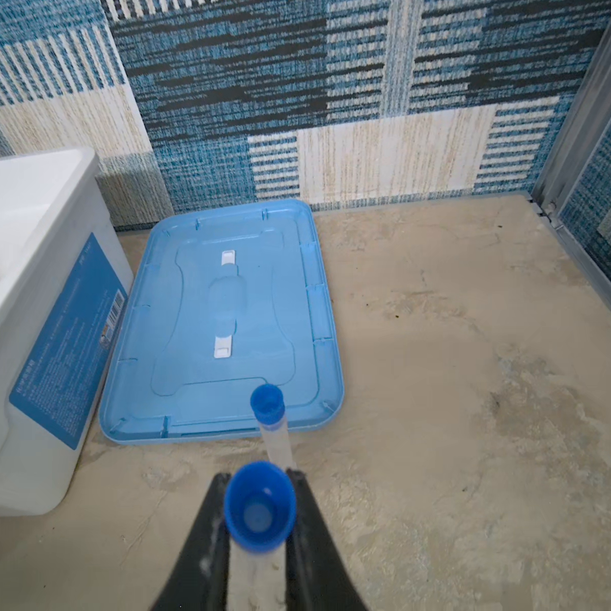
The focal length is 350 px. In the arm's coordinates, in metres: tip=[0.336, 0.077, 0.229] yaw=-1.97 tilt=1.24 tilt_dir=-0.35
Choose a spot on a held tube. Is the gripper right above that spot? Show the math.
Held tube: at (259, 515)
Where the gripper would land: (254, 498)
Offset right in the picture: about 0.003 m
Offset up in the picture: about -0.006 m
Picture right, in the arm's axes = (cos(yaw), sin(yaw)) = (cos(-1.97), sin(-1.97)) = (-0.389, -0.921)
Picture up, in the arm's axes = (-sin(yaw), cos(yaw)) = (0.921, -0.389)
Move = offset right * picture right + offset up * picture up = 0.003 * (-0.389, -0.921) + (-0.006) * (0.921, -0.389) = (-0.007, 0.000) m
Target = tip + move = (0.336, 0.077) + (-0.007, 0.000) = (0.329, 0.077) m
Distance to move = sqrt((-0.007)^2 + 0.000^2) = 0.007 m
Lined up (within 0.02 m)? 0.007 < 0.02, so yes
